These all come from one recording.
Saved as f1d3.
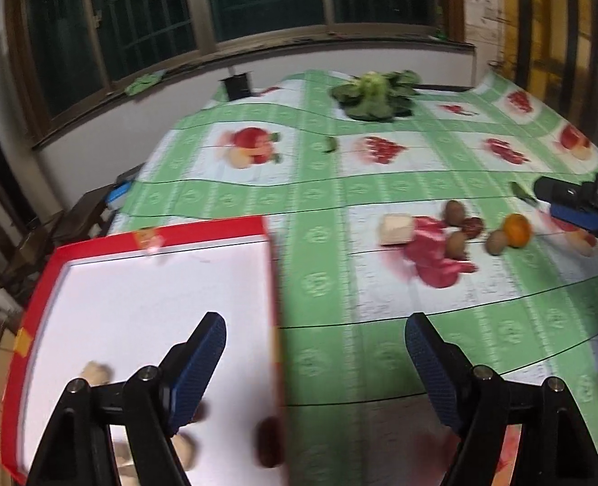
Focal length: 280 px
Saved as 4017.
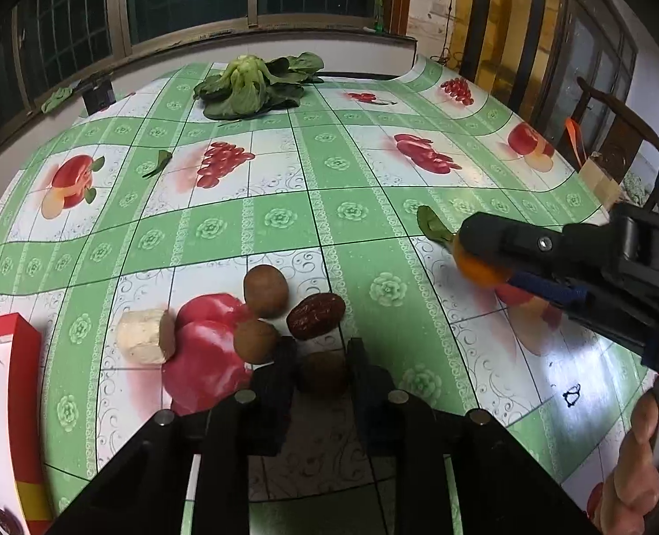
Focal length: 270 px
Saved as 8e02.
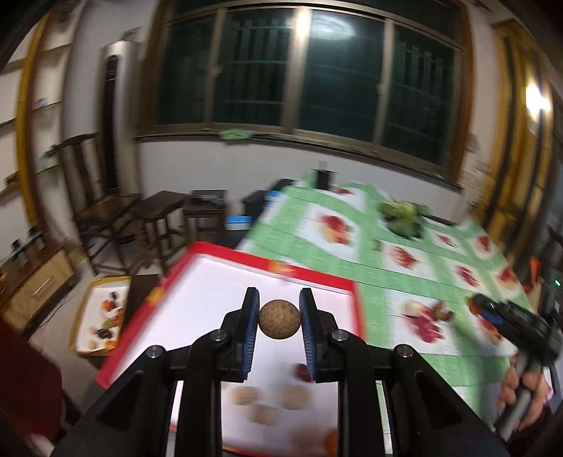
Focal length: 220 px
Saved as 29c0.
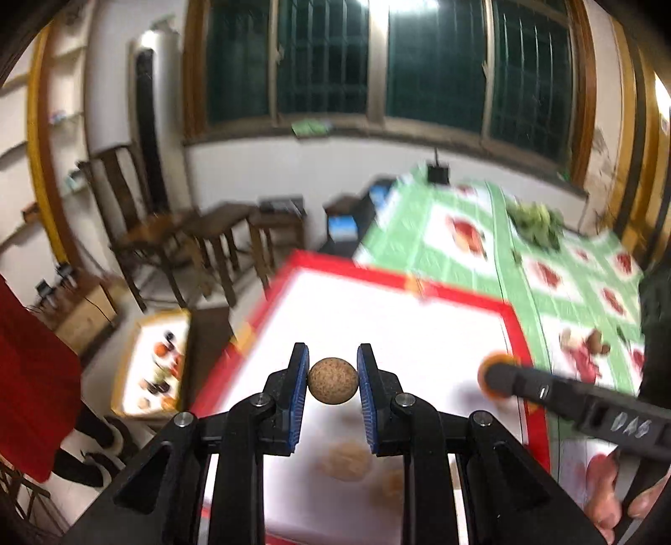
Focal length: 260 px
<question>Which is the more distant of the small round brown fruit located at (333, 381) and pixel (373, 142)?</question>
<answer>pixel (373, 142)</answer>
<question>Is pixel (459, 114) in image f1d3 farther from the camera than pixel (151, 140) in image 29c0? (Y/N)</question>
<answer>N</answer>
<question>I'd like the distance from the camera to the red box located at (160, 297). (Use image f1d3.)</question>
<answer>21.9 cm</answer>
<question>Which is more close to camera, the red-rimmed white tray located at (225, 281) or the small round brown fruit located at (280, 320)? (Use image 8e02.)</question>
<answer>the small round brown fruit</answer>
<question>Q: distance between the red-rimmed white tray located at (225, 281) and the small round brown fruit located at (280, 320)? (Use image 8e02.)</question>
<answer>22.2 cm</answer>
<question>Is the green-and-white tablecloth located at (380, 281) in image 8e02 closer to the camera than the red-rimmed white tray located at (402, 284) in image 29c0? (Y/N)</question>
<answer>N</answer>
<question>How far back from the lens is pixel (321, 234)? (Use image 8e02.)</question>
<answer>45.1 cm</answer>
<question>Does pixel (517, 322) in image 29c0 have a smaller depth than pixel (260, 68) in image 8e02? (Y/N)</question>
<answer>Y</answer>
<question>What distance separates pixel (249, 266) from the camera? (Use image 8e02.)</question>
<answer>33.7 cm</answer>
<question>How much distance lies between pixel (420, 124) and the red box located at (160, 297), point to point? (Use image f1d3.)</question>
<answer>46.2 cm</answer>
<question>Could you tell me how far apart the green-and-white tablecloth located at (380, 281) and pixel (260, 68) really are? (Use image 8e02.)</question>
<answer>168.5 cm</answer>
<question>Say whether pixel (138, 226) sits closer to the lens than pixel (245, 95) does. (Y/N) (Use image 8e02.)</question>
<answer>Y</answer>
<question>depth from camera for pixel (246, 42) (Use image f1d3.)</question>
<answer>112.4 cm</answer>
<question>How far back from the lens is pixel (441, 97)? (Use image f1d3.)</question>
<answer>54.9 cm</answer>
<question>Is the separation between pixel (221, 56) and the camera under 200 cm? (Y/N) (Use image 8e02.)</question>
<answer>Y</answer>
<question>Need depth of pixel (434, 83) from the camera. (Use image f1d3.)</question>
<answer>116.6 cm</answer>
